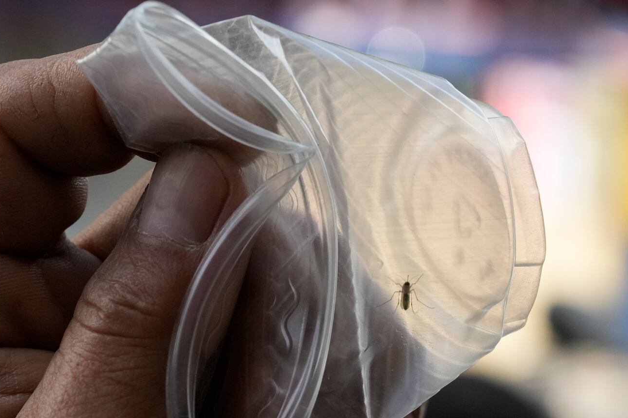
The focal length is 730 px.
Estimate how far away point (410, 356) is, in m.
0.136
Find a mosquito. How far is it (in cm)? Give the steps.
Pixel: (405, 294)
Edge pixels: (373, 307), (423, 275)
Size in the image = sqrt((423 - 373)^2 + (307 - 275)^2) = 59 px
Real size: about 1.1 cm
Depth = focal length * real size / size in the image = 730 * 1.1 / 59 = 13.6 cm
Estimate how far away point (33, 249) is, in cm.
13.9
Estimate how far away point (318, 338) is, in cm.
12.2
